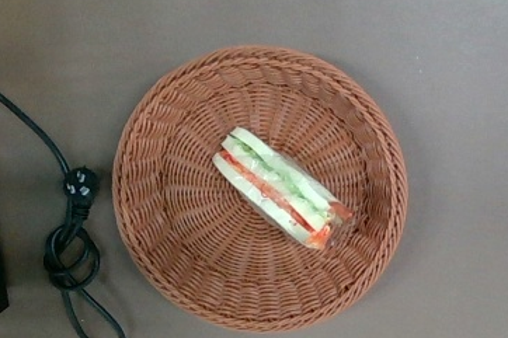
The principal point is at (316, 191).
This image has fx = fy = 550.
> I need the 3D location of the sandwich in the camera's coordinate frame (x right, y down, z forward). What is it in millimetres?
[-32, -5, 494]
